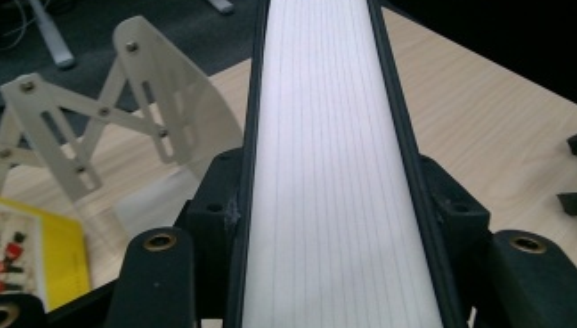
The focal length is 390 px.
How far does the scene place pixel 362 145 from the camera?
0.307 feet

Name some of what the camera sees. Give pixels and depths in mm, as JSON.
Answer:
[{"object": "pale folding rack", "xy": [116, 113], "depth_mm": 320}]

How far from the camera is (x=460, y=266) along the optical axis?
0.080 meters

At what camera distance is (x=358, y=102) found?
0.105 metres

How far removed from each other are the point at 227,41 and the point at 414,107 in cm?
132.5

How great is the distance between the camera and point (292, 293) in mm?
72

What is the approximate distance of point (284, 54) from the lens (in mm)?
126

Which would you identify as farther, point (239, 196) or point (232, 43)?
point (232, 43)

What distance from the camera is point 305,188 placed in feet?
0.283

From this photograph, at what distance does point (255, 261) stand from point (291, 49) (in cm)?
7.8

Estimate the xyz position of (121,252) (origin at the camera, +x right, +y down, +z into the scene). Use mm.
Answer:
(-148, 79, 344)

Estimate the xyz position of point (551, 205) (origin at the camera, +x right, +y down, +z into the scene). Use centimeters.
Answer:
(26.0, 4.2, 38.1)

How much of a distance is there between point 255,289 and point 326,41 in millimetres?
91

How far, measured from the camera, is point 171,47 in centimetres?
25.6

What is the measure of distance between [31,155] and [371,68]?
0.288 metres

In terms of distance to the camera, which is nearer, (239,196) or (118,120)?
(239,196)

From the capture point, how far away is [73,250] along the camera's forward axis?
0.327m

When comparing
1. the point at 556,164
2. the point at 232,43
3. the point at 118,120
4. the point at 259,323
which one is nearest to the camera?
the point at 259,323
